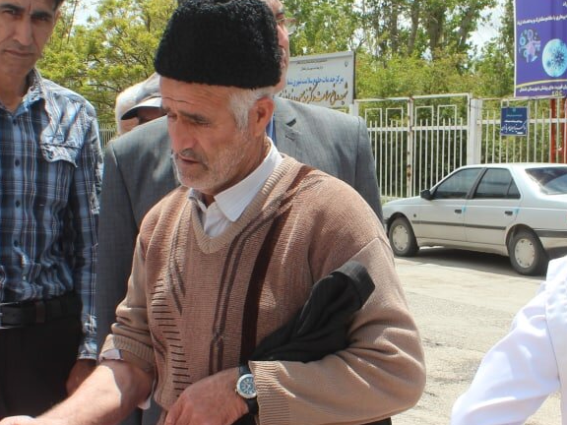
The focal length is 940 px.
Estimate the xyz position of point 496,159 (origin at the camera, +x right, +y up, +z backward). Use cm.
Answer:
(383, 94, -1693)

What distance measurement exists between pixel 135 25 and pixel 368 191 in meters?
19.0

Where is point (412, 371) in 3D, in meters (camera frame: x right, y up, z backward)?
(0.24, -0.29, -1.71)

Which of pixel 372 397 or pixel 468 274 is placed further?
pixel 468 274

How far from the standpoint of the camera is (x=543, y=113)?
1614 centimetres

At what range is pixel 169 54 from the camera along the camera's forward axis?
5.85 ft

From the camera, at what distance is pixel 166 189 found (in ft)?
7.92

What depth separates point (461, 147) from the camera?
56.8 feet

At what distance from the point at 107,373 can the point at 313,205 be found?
60cm

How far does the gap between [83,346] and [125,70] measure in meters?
18.6

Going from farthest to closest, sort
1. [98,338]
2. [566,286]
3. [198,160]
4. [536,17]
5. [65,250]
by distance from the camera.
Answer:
[536,17], [65,250], [98,338], [198,160], [566,286]

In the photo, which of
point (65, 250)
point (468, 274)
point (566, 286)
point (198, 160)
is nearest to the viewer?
point (566, 286)

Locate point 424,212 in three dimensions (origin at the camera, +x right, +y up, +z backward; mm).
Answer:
(2087, -10, -13900)

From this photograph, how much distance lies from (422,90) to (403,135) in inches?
315

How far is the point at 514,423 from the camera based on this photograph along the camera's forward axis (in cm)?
156

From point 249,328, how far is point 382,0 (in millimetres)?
35090

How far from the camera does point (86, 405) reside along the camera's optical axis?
1921mm

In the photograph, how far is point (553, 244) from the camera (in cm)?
1176

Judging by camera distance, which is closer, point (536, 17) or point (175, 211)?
point (175, 211)

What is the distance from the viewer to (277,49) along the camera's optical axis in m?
1.82

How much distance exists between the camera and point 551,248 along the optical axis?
466 inches

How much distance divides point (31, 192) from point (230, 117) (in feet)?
4.18

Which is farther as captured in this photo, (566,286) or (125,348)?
(125,348)
